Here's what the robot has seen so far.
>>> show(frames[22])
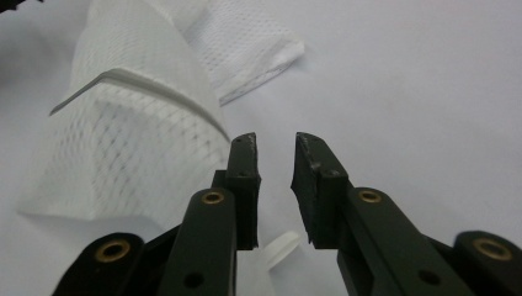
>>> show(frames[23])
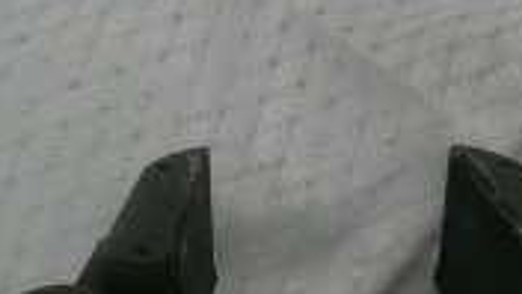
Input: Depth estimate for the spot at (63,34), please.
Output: 16.7 cm
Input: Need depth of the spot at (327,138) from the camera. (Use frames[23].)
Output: 12.1 cm
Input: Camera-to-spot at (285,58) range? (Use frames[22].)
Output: 24.7 cm
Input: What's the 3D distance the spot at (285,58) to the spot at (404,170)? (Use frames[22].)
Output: 14.0 cm
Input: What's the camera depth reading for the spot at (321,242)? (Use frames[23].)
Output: 11.0 cm
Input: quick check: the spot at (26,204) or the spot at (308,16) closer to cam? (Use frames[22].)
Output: the spot at (26,204)
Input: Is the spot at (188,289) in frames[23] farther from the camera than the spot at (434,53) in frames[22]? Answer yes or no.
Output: no
